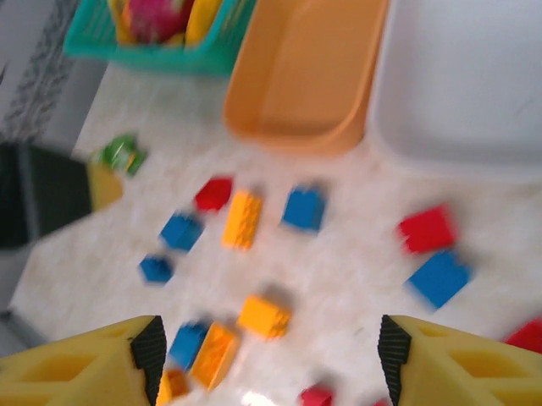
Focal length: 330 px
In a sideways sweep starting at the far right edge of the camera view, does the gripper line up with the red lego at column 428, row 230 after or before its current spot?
before
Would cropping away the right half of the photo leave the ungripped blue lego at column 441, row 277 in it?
no
